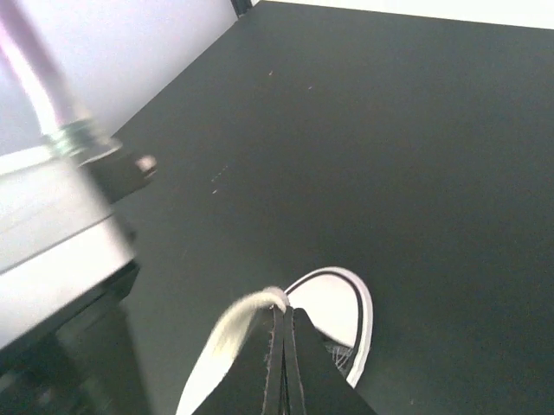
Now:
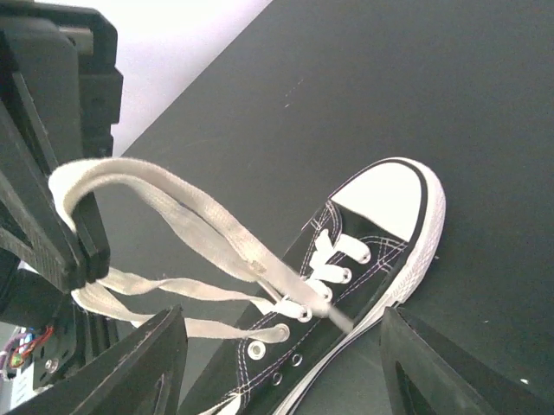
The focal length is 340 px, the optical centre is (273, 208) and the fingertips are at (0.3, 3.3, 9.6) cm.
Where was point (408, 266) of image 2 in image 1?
[355, 366]
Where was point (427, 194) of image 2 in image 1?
[362, 308]
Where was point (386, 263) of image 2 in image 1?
[339, 367]
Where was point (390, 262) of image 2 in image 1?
[342, 366]
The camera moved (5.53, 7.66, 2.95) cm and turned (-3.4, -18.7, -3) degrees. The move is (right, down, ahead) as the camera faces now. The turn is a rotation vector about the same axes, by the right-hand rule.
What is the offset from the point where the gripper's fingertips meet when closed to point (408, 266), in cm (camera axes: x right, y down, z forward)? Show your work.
Match in image 1: (355, 366)
Lens distortion: small
Without the rotation = (355, 366) rotated by (3.4, 18.7, 3) degrees = (474, 370)
Parallax in y = 370 - 266 = 104 px
Pixels from centre = 370 - 208 = 162 px
Depth = (focal length * move down - pixels from centre * move ahead) / parallax = (340 * 7.66 - 162 * 2.95) / 104 = (2604.4 - 477.9) / 104 = 2126.5 / 104 = 20.4 cm
Right of the camera = (x - centre x) * depth / focal length = (408 - 273) * 20.4 / 340 = 8.1 cm
Down from the camera = (y - centre y) * depth / focal length = (266 - 208) * 20.4 / 340 = 3.5 cm
From the fingertips = (right, down, depth) - fingertips = (8.1, 3.5, 20.4) - (0.3, 3.3, 9.6) = (7.8, 0.2, 10.8) cm
Between the fingers? no
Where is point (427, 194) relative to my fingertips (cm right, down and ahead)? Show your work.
Match in image 1: (362, 308)
Lens distortion: small
Without the rotation = (362, 308) rotated by (3.4, 18.7, 3) degrees = (488, 308)
Parallax in y = 308 - 194 = 114 px
Pixels from centre = 308 - 208 = 100 px
Depth = (focal length * move down - pixels from centre * move ahead) / parallax = (340 * 7.66 - 100 * 2.95) / 114 = (2604.4 - 295) / 114 = 2309.4 / 114 = 20.3 cm
Right of the camera = (x - centre x) * depth / focal length = (427 - 273) * 20.3 / 340 = 9.2 cm
Down from the camera = (y - centre y) * depth / focal length = (194 - 208) * 20.3 / 340 = -0.8 cm
From the fingertips = (right, down, depth) - fingertips = (9.2, -0.8, 20.3) - (0.3, 3.3, 9.6) = (8.9, -4.1, 10.7) cm
Between the fingers? no
